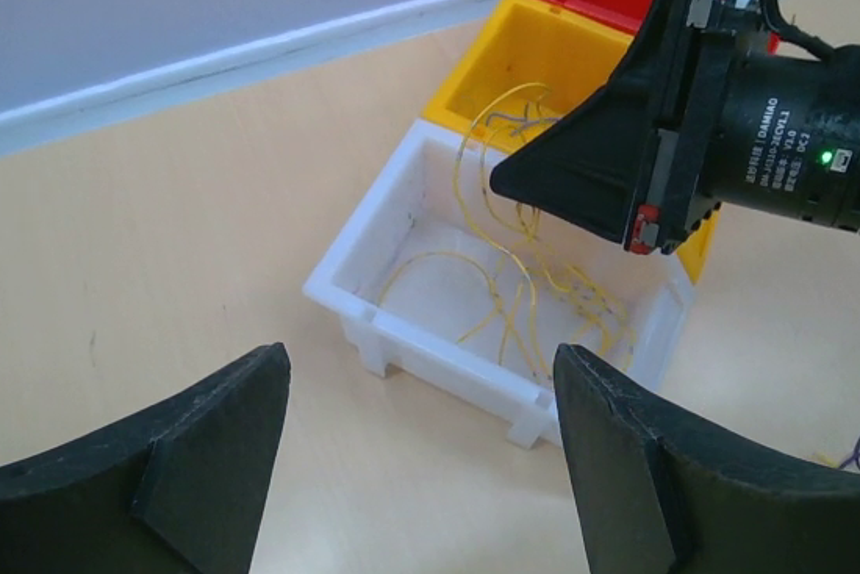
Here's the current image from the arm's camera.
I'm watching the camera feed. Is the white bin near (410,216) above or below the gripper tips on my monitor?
above
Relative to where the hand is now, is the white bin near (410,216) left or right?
left
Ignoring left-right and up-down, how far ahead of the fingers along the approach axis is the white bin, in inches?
6.9
